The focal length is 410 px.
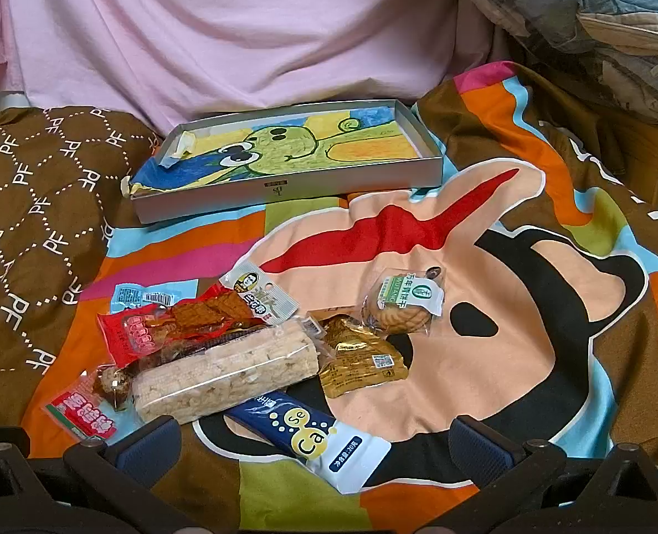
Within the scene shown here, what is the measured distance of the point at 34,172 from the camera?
1.403 feet

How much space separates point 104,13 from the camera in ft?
1.678

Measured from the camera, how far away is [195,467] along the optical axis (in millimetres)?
223

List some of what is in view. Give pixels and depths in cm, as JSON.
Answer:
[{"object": "blue sachet", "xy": [311, 437], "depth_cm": 23.3}]

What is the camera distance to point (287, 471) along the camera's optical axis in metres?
0.223

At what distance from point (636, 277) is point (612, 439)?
4.53 inches

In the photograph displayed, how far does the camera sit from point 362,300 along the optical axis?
0.354 metres

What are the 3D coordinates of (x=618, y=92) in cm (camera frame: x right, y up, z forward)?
(34.5, 22.3, 37.7)

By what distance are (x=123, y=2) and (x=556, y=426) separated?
2.523ft

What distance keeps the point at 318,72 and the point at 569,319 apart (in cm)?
53.0

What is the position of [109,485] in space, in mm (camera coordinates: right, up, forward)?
(-42, -40, 62)

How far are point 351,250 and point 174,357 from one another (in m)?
0.183

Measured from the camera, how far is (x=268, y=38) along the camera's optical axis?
1.881ft

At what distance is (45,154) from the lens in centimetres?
44.1

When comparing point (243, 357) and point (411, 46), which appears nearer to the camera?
point (243, 357)

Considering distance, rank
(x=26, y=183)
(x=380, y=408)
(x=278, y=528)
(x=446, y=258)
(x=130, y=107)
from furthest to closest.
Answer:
(x=130, y=107) → (x=26, y=183) → (x=446, y=258) → (x=380, y=408) → (x=278, y=528)

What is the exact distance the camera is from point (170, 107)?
0.595m

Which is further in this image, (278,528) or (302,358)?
(302,358)
